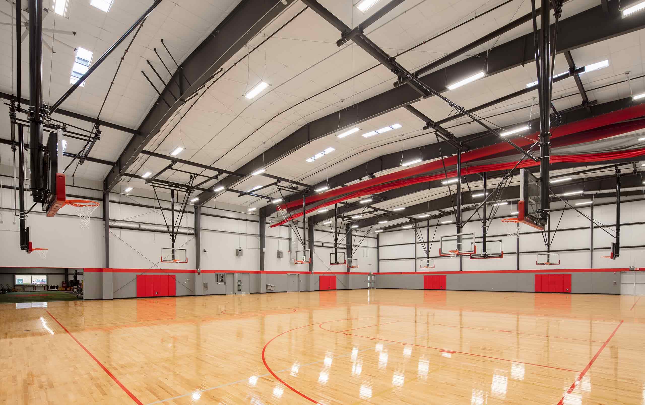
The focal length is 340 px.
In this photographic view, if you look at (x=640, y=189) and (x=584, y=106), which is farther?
(x=640, y=189)

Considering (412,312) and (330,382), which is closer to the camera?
(330,382)

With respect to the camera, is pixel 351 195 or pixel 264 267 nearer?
pixel 351 195

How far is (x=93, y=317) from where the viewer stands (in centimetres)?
1323

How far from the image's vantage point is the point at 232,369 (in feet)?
19.9

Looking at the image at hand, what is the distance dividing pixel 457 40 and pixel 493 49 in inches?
51.6

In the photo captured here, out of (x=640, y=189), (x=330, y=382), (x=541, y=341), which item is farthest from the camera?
(x=640, y=189)

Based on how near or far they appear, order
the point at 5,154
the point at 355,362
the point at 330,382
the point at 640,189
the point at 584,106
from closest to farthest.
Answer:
the point at 330,382
the point at 355,362
the point at 584,106
the point at 5,154
the point at 640,189

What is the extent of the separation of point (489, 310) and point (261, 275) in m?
19.6

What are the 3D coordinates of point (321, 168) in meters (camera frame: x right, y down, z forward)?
(-0.09, -2.14, 21.22)

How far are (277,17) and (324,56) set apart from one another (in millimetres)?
2144

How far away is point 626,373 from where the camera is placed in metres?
5.95

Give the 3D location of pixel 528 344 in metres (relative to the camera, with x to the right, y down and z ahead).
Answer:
(5.00, 3.44, 8.20)

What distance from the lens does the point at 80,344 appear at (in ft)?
27.2

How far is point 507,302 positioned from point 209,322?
17995 mm

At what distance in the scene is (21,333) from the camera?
9.89 metres

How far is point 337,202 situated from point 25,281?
99.8 ft

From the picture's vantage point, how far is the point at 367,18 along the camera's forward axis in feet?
30.9

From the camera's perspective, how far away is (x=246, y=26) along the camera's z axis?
8.91 meters

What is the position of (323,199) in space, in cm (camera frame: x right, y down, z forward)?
(10, -20, 2367)

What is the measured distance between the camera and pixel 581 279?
28.1 metres

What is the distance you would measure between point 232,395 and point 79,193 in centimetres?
2214

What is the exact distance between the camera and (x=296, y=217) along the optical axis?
1239 inches
